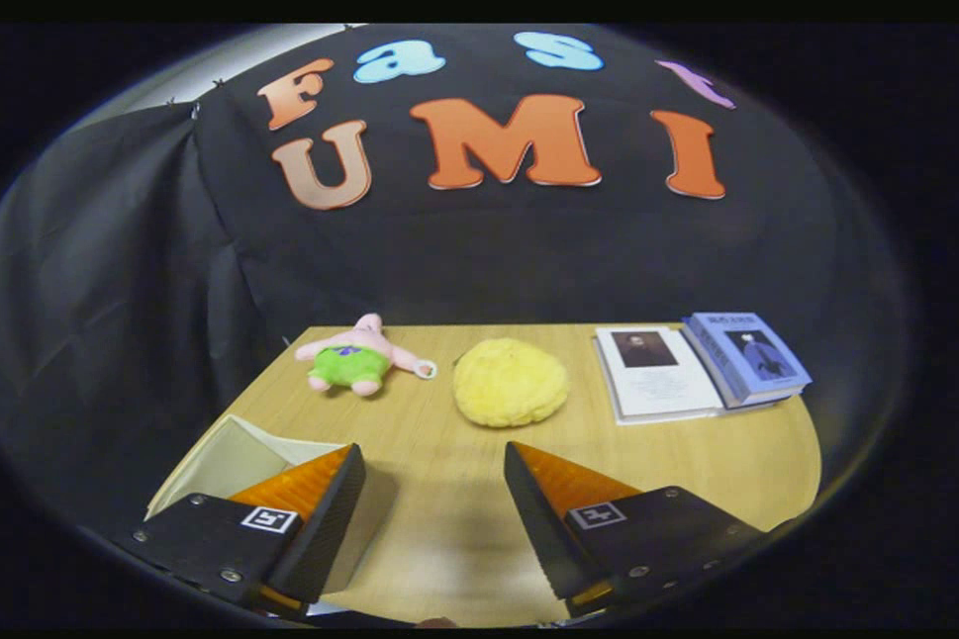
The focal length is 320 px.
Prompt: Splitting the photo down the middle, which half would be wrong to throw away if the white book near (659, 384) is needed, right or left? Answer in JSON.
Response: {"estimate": "right"}

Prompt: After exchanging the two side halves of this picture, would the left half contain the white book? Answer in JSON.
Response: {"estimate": "yes"}

